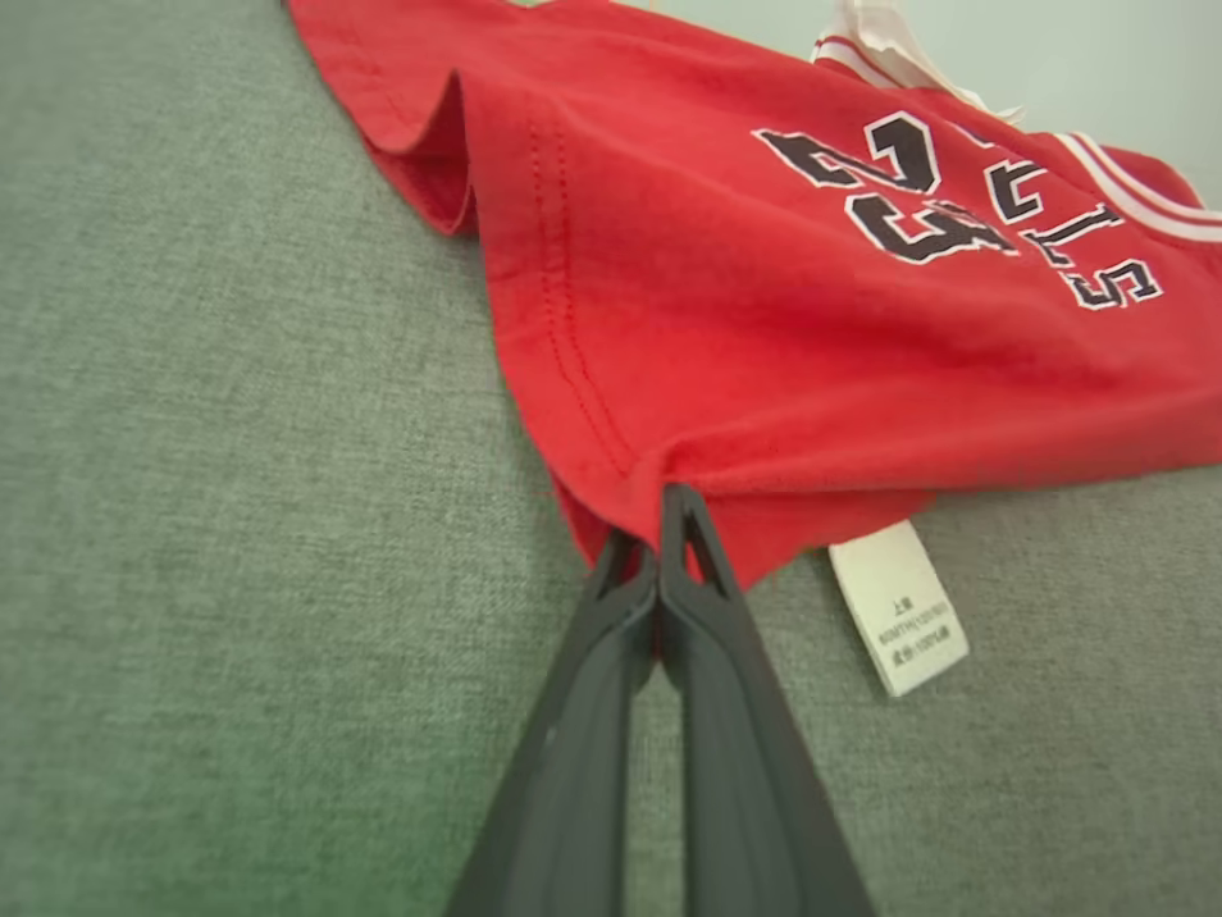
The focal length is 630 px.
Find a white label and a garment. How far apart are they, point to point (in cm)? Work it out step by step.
White label: pixel (897, 600), depth: about 13.1 cm
Garment: pixel (862, 302), depth: about 16.5 cm
Difference across the image: about 7.0 cm
Depth difference = 16.5 - 13.1 = 3.4 cm
Distance = sqrt(difference across the image^2 + depth difference^2) = sqrt(7.0^2 + 3.4^2) = 7.8 cm
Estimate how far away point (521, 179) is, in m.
0.146
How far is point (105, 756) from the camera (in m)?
0.083
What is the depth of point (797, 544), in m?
0.131
